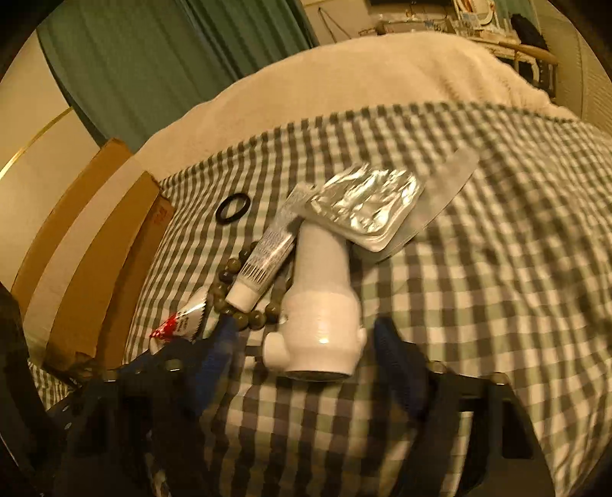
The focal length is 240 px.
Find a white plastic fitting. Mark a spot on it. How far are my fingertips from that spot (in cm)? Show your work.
Where the fingertips would meet: at (308, 321), depth ≈ 12.9 cm
White plastic fitting: at (317, 342), depth ≈ 9.1 cm
Ahead = object depth − fingertip depth = 9.1 − 12.9 = -3.8 cm
Right of the fingertips ≈ 0.4 cm
Down from the fingertips ≈ -0.1 cm
Straight-line distance = √(ahead² + right² + down²) = √((-3.8)² + 0.4² + (-0.1)²) = 3.8 cm
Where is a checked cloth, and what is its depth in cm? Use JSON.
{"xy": [504, 285], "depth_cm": 9.9}
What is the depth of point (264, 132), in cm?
27.3
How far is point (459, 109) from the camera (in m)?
0.176
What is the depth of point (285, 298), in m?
0.119
